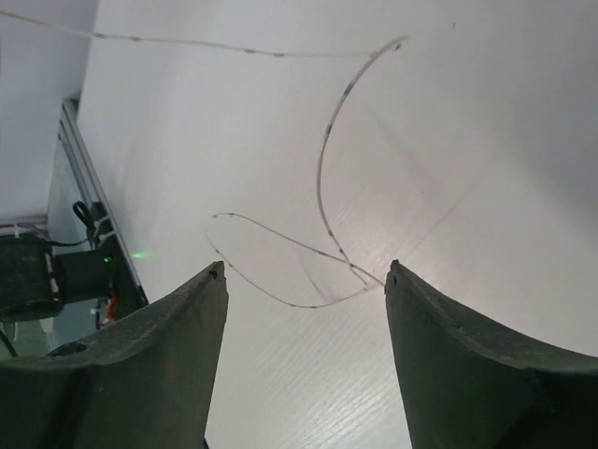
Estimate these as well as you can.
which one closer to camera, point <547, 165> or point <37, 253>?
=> point <547, 165>
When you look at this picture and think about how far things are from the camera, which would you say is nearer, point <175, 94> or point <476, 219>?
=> point <476, 219>
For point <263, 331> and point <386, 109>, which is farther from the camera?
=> point <263, 331>
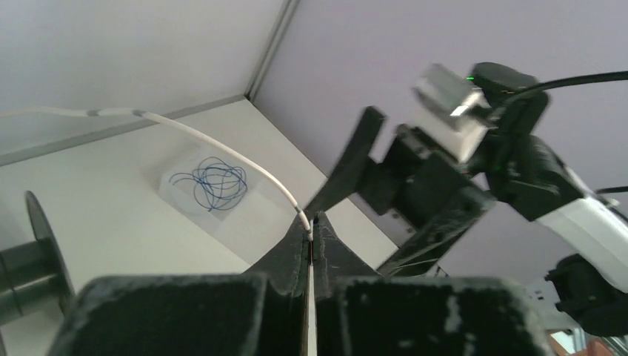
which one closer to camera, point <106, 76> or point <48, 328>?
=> point <48, 328>
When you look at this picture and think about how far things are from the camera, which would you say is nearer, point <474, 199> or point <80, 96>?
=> point <474, 199>
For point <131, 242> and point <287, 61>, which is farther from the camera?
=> point <287, 61>
